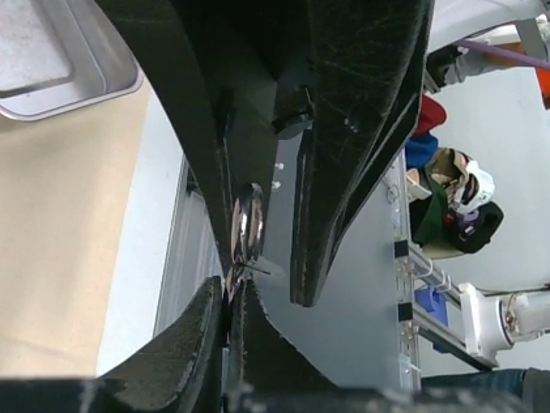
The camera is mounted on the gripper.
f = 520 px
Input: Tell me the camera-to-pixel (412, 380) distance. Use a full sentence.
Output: From the viewpoint of this photo, pixel (412, 380) is 84.6 cm away.
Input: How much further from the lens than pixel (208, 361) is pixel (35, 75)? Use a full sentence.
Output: The range offset of pixel (35, 75) beyond pixel (208, 361) is 32.6 cm.
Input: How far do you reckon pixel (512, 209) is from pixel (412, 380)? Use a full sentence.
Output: The estimated distance from pixel (412, 380) to pixel (512, 209) is 186.2 cm.
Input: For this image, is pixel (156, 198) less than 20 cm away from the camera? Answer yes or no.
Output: No
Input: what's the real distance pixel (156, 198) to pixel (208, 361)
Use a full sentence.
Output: The direct distance between pixel (156, 198) and pixel (208, 361) works out to 41.5 cm.
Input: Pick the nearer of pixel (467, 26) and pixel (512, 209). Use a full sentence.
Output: Of pixel (467, 26) and pixel (512, 209), the camera is closer to pixel (467, 26).
